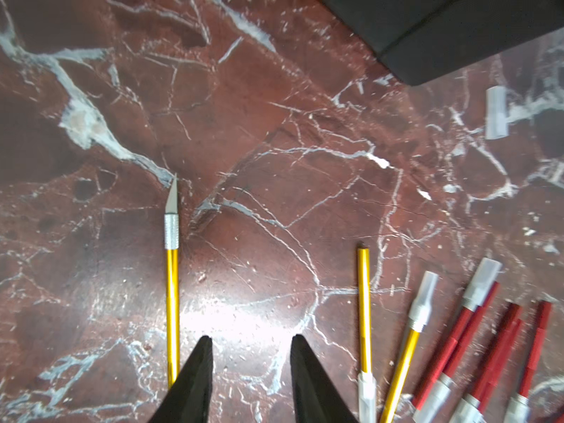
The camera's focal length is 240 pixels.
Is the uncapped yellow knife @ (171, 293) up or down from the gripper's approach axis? You'd move down.
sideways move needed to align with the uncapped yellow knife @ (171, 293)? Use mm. Best guess: 48 millimetres to the left.
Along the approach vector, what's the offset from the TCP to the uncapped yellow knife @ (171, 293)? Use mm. Around 46 millimetres to go.
